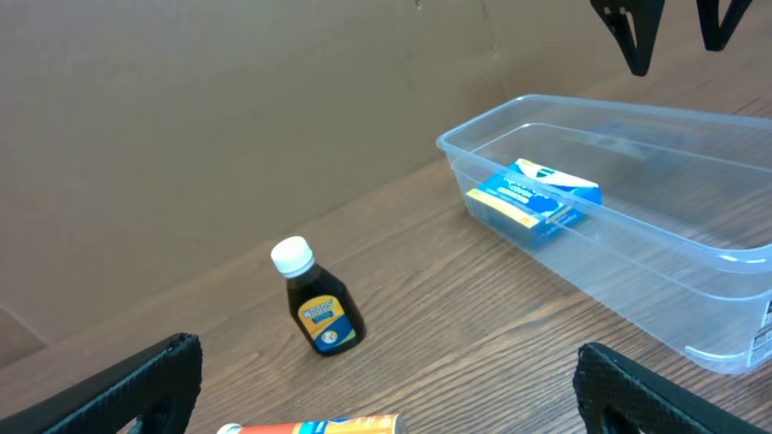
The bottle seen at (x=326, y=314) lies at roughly 326 millimeters from the camera.
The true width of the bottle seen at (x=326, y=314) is 47 millimeters.
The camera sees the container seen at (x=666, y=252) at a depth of 206 millimeters.
